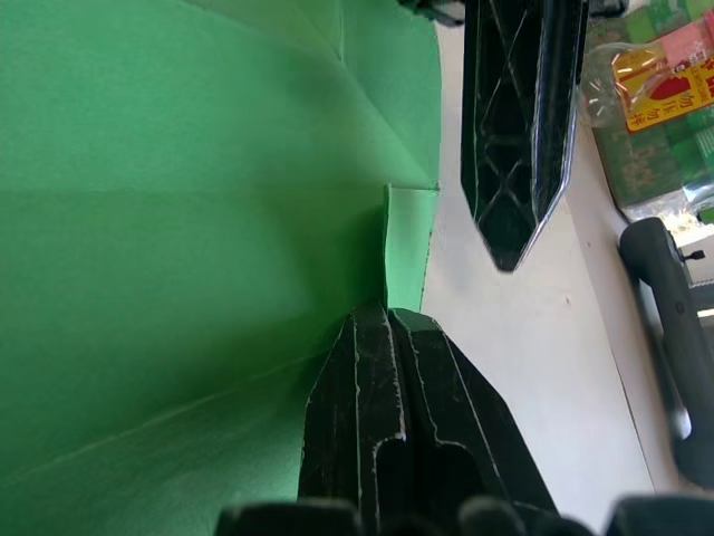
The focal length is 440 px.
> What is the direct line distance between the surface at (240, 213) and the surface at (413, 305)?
about 0.053 m
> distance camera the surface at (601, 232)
about 0.341 m
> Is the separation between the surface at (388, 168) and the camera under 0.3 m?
yes
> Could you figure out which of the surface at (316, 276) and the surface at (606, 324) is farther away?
the surface at (606, 324)
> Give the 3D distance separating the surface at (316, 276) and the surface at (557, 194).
about 0.053 m
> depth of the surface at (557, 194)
about 0.086 m
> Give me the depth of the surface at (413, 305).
about 0.117 m
